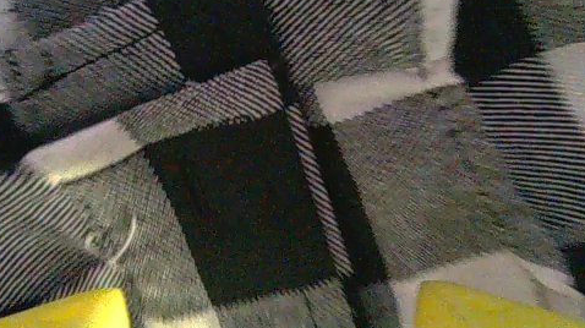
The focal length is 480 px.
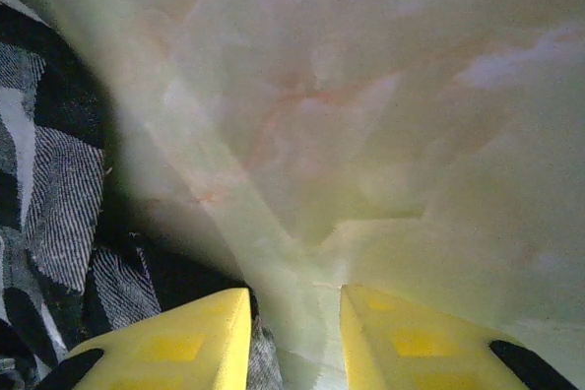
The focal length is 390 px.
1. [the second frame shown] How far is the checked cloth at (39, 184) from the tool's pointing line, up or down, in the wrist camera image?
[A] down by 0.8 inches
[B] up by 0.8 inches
[B]
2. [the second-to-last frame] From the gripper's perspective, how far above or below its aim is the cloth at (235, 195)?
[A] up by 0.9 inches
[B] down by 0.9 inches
[A]
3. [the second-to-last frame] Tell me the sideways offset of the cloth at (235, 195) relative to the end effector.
left by 0.3 inches
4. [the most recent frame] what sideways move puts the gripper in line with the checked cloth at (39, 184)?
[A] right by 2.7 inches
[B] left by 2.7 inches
[B]
